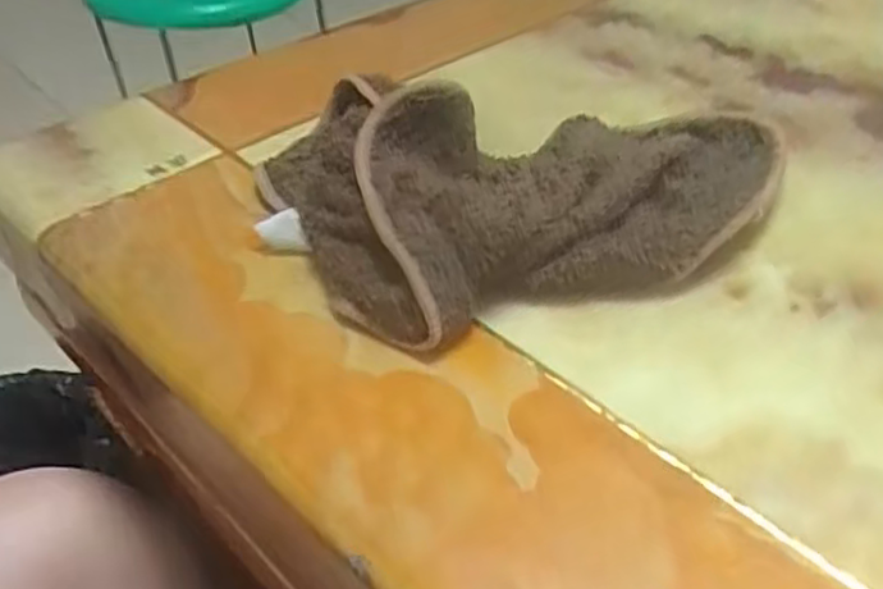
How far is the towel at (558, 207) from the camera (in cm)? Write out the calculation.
Edge pixels: (254, 170), (742, 230)
Physical size ≈ 21.6 cm
Size in the image = √((742 - 254)² + (230 - 170)²) = 492 px
Focal length ≈ 860 px
Distance from the camera = focal length · physical size / size in the image = 860 · 21.6 / 492 = 37.8 cm
